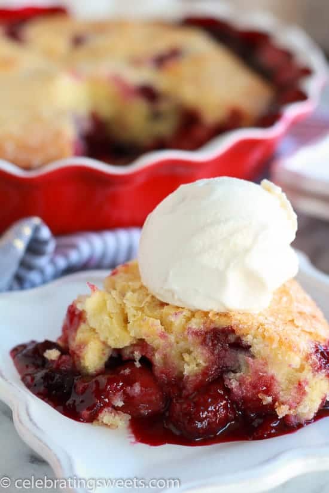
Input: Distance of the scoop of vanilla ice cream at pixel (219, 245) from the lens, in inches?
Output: Its depth is about 14.3 inches.
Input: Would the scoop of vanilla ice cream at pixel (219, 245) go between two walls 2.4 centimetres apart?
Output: No.
